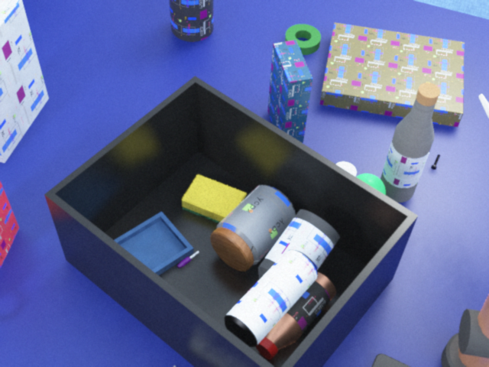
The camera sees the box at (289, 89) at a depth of 111.0cm.
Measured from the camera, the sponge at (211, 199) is 111.8cm away.
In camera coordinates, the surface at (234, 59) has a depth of 135.8cm.
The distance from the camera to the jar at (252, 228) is 102.4cm.
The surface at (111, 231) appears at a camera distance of 110.8cm.
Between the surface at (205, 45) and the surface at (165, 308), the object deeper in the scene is the surface at (205, 45).
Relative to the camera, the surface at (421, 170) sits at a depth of 110.7cm.
